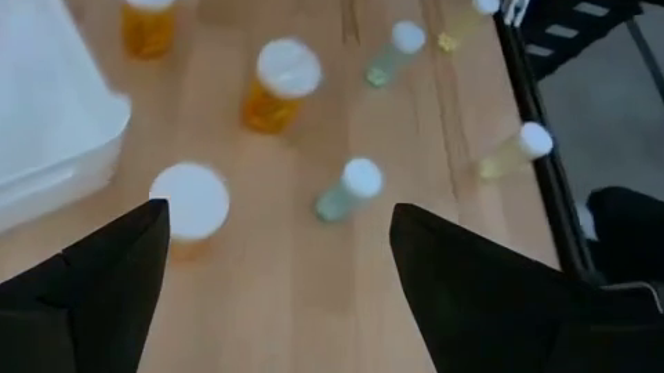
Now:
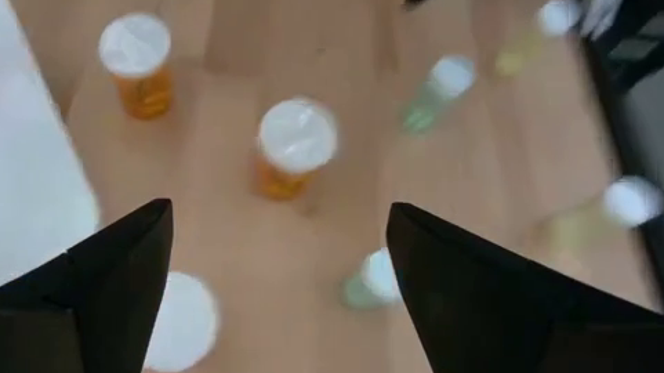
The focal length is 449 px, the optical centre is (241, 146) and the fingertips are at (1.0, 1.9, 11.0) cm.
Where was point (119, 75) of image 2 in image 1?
[135, 7]
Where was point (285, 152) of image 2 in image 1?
[279, 79]
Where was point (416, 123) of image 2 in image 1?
[376, 79]
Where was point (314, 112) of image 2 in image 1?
[302, 49]
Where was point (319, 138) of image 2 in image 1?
[307, 70]
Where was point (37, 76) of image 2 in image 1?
[62, 0]
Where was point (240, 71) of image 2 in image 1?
[230, 22]
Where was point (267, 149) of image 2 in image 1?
[263, 76]
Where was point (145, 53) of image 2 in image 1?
out of view
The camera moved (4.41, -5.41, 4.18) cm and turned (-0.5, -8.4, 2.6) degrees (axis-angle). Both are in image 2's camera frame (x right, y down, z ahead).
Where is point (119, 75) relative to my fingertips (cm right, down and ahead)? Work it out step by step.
In image 1: (135, 7)
Lens distortion: small
With the camera's turn undone = (135, 7) rotated by (0.5, 8.4, -2.6) degrees = (196, 9)
Shift in x = 196 - 119 = 77 px
Pixels from centre = 196 - 241 = -45 px
Depth = (focal length × move right - pixels from centre × move ahead) / shift = (449 × 4.41 - (-45) × 4.18) / 77 = (1980.09 - (-188.1)) / 77 = 2168.19 / 77 = 28.2 cm
Right of the camera = (x - centre x) × depth / focal length = (119 - 241) × 28.2 / 449 = -7.7 cm
Down from the camera = (y - centre y) × depth / focal length = (75 - 146) × 28.2 / 449 = -4.5 cm
From the fingertips = (right, down, depth) - fingertips = (-7.7, -4.5, 28.2) - (1.0, 1.9, 11.0) = (-8.7, -6.4, 17.2) cm
Is that point where the fingertips would close? no
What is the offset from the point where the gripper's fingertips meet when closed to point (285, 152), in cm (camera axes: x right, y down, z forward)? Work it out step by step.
In image 1: (279, 79)
Lens distortion: small
With the camera's turn undone = (279, 79) rotated by (0.5, 8.4, -2.6) degrees = (343, 70)
Shift in y = 70 - 152 = -82 px
Pixels from centre = 70 - 146 = -76 px
Depth = (focal length × move down - pixels from centre × move ahead) / shift = (449 × (-5.41) - (-76) × 4.18) / (-82) = (-2429.09 - (-317.68)) / (-82) = -2111.41 / (-82) = 25.7 cm
Right of the camera = (x - centre x) × depth / focal length = (285 - 241) × 25.7 / 449 = 2.5 cm
Down from the camera = (y - centre y) × depth / focal length = (152 - 146) × 25.7 / 449 = 0.3 cm
From the fingertips = (right, down, depth) - fingertips = (2.5, 0.3, 25.7) - (1.0, 1.9, 11.0) = (1.5, -1.6, 14.7) cm
Is that point where the fingertips would close? no
